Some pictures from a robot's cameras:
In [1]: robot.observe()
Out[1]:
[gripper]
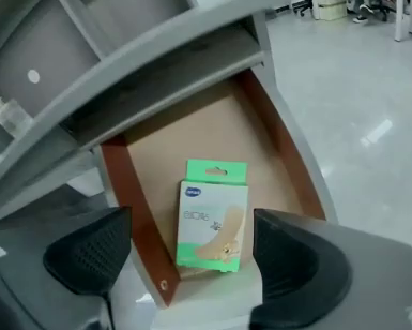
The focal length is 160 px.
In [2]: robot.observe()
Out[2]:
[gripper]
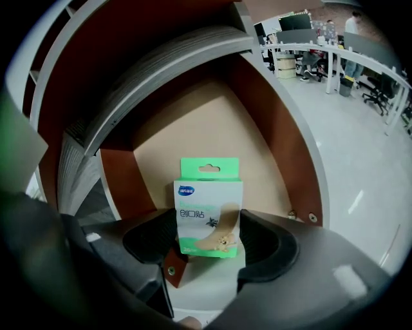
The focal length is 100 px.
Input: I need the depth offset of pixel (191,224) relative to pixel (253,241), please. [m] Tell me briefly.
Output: Close to 0.048 meters.
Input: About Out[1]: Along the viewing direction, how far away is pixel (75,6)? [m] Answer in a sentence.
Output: Pixel (75,6) sits about 0.188 meters away.
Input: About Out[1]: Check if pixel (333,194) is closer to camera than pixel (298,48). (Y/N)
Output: Y.
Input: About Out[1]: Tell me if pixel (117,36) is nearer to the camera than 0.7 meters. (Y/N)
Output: Y.
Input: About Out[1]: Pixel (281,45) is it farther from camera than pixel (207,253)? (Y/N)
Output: Y.
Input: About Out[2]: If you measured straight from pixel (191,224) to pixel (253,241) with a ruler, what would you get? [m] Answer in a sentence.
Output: That's roughly 0.074 meters.
